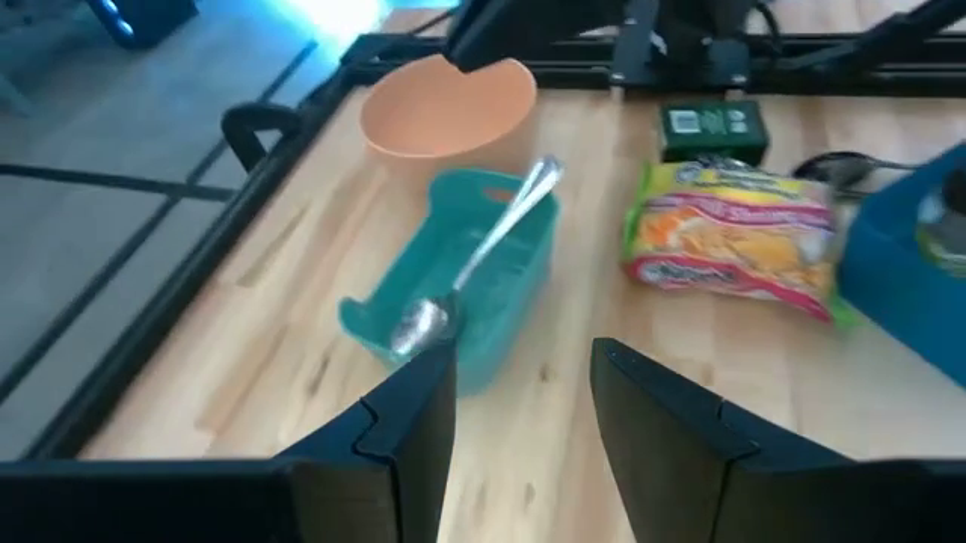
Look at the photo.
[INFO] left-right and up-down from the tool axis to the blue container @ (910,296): 23 cm right, 5 cm down.
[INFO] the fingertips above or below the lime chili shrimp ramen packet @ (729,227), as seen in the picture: Below.
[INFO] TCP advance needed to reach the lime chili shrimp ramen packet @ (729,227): 22 cm.
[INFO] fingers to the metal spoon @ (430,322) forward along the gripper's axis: 21 cm.
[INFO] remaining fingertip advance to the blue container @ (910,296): 16 cm.
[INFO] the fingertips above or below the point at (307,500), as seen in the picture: Above.
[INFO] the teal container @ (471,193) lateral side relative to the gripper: Left.
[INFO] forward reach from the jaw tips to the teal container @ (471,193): 28 cm.
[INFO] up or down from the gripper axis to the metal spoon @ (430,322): Down.
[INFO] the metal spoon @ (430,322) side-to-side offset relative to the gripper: 5 cm left.
